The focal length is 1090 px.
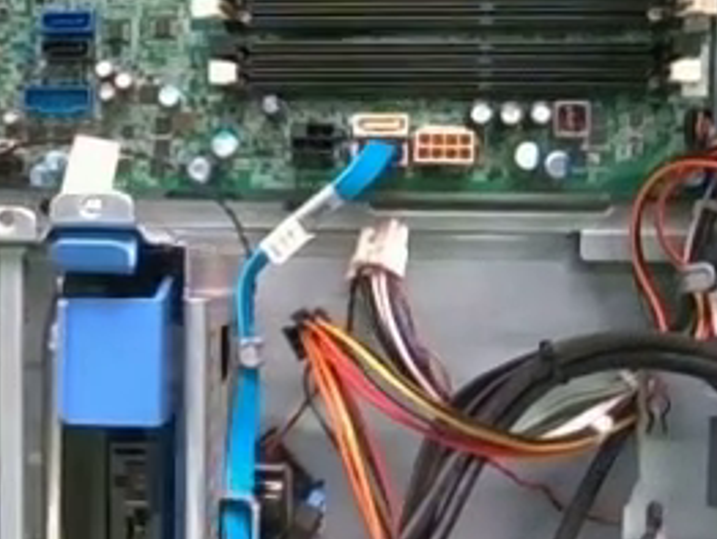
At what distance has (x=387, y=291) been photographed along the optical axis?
0.351 m

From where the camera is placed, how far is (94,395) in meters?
0.219

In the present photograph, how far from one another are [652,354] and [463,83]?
0.109m

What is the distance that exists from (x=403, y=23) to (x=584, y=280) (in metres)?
0.105

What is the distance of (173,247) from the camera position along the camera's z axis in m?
0.230

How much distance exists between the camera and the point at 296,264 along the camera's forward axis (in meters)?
0.373

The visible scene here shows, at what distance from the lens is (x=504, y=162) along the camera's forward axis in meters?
0.361

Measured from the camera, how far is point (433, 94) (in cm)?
35.6

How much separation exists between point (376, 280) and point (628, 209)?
0.088 meters

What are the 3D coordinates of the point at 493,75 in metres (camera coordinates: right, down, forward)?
(0.042, -0.061, 0.355)

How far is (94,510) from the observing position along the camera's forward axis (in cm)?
22.3

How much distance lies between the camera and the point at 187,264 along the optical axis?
234 millimetres

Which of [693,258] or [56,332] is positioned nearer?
[56,332]

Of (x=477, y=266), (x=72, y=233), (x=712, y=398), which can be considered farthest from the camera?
(x=477, y=266)

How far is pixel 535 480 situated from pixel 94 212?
0.210 metres

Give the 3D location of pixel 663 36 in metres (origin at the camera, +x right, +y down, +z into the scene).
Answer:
(0.095, -0.073, 0.357)

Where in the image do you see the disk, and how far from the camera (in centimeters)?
[113,532], 22.3 centimeters

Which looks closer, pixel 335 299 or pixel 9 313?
pixel 9 313
